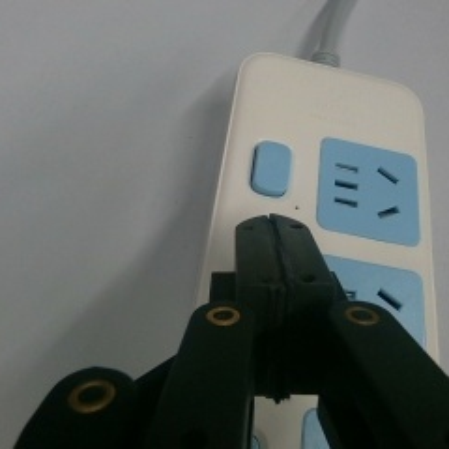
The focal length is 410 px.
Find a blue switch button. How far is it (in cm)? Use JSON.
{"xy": [270, 169], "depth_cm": 12.7}
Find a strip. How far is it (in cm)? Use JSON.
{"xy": [339, 120], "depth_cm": 14.0}
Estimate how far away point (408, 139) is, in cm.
14.2
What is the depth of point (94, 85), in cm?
16.4
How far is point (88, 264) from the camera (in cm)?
13.7
